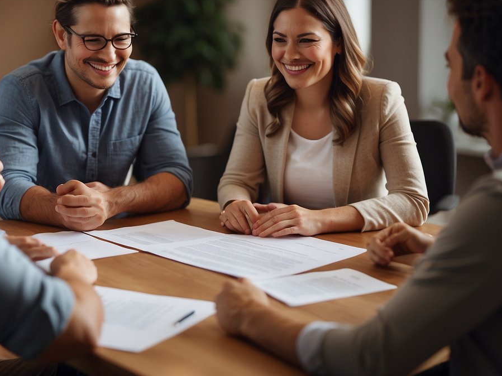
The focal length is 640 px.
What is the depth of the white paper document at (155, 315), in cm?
118.7
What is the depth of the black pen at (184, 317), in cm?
117.8
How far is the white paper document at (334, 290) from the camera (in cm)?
131.6
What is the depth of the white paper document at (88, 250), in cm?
166.7
